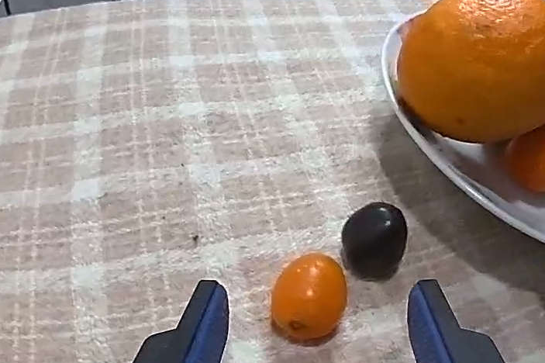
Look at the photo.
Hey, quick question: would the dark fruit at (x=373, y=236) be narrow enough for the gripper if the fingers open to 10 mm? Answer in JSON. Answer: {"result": false}
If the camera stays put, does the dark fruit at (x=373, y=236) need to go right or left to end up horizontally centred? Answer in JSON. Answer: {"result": "left"}
